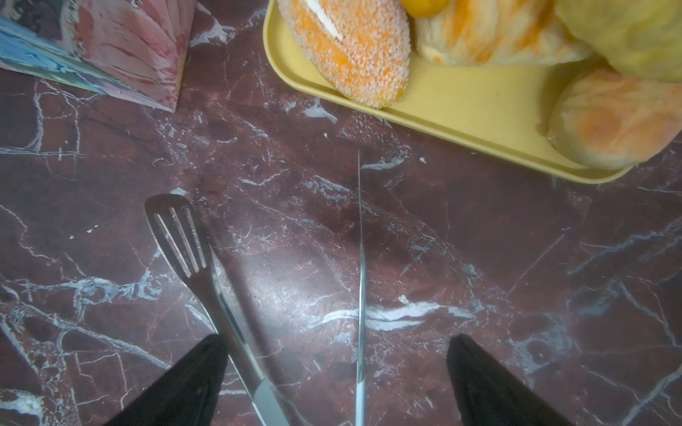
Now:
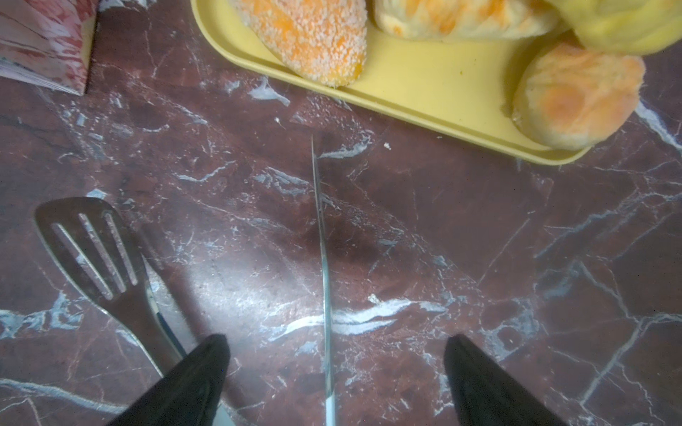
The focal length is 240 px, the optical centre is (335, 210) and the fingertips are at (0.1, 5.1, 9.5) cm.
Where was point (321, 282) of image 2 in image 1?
[357, 280]
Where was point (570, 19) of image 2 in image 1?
[603, 52]
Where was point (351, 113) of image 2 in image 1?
[391, 130]
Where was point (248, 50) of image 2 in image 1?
[307, 78]
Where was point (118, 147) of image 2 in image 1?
[197, 154]
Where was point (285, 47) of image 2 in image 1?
[339, 77]
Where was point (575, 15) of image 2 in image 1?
[607, 50]
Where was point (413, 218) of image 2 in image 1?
[445, 227]
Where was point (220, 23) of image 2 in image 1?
[285, 56]
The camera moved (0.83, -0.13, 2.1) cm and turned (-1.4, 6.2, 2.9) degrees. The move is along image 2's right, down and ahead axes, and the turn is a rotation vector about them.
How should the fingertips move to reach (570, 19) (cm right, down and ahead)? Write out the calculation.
Same point in image 1: (603, 52)
Lens distortion: small
Corrected for the turn = (603, 52) rotated by (1.4, -6.2, -2.9) degrees = (547, 49)
Shift in y = 49 - 19 = 30 px
Pixels from centre = 49 - 210 = -161 px
Depth = (focal length * move down - pixels from centre * move ahead) / shift = (240 * (-0.13) - (-161) * 2.1) / 30 = (-31.2 - (-338.1)) / 30 = 306.9 / 30 = 10.2 cm
Right of the camera ~ 10.1 cm
Down from the camera ~ -7.6 cm
Offset = (right, down, depth) - fingertips = (10.1, -7.6, 10.2) - (0.1, 5.1, 9.5) = (10.0, -12.7, 0.7) cm
Between the fingers? no
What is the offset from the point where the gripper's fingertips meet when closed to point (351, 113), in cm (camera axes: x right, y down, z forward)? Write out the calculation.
Same point in image 1: (391, 130)
Lens distortion: small
Corrected for the turn = (391, 130) rotated by (1.4, -6.2, -2.9) degrees = (360, 123)
Shift in y = 123 - 113 = 10 px
Pixels from centre = 123 - 210 = -87 px
Depth = (focal length * move down - pixels from centre * move ahead) / shift = (240 * (-0.13) - (-87) * 2.1) / 10 = (-31.2 - (-182.7)) / 10 = 151.5 / 10 = 15.2 cm
Right of the camera ~ 1.0 cm
Down from the camera ~ -5.7 cm
Offset = (right, down, depth) - fingertips = (1.0, -5.7, 15.2) - (0.1, 5.1, 9.5) = (0.9, -10.8, 5.7) cm
Between the fingers? no
